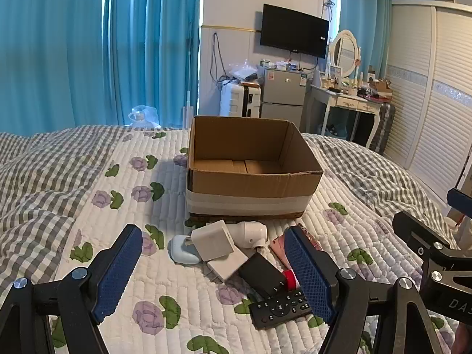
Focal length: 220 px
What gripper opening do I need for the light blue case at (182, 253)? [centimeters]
roughly 4.0 cm
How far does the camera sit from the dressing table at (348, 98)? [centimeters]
roughly 172.5 cm
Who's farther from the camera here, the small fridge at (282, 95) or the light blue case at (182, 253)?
the small fridge
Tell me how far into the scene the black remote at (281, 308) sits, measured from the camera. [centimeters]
roughly 25.0 cm
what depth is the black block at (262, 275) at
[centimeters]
roughly 28.7 cm
